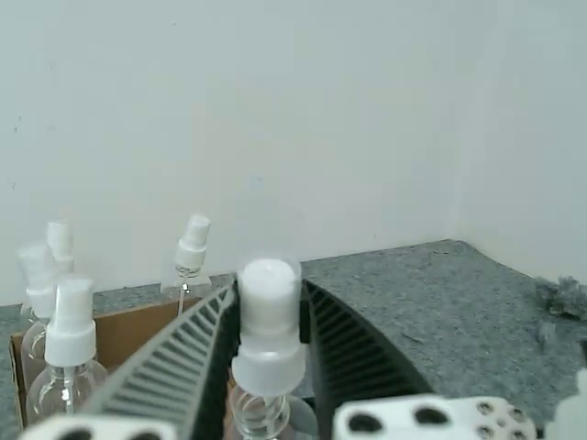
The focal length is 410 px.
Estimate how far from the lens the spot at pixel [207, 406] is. 0.083m
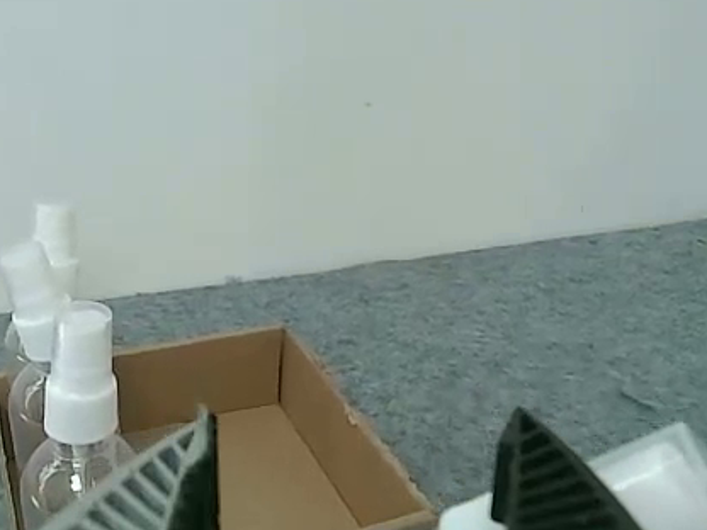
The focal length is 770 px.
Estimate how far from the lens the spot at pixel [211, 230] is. 0.610m
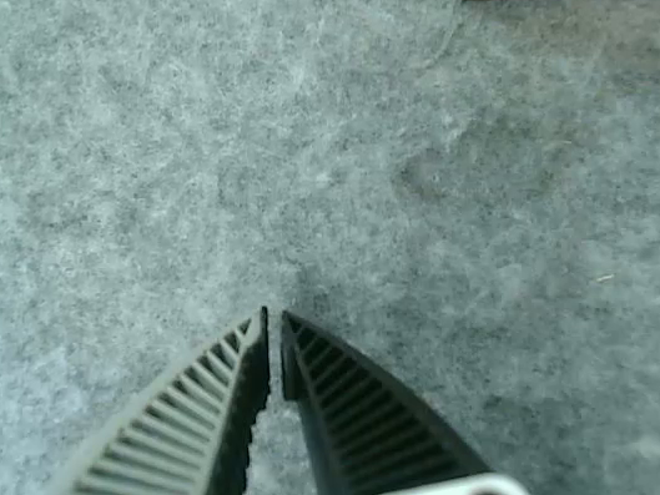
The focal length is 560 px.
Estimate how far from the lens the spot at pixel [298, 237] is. 0.146m
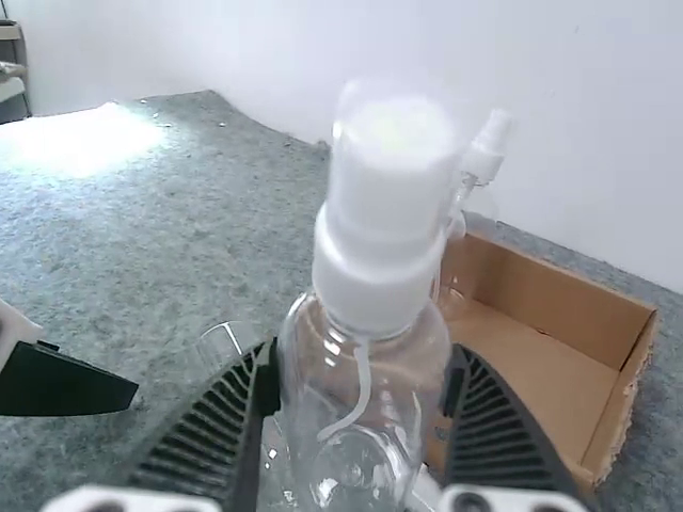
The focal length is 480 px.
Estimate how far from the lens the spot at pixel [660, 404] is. 0.282m
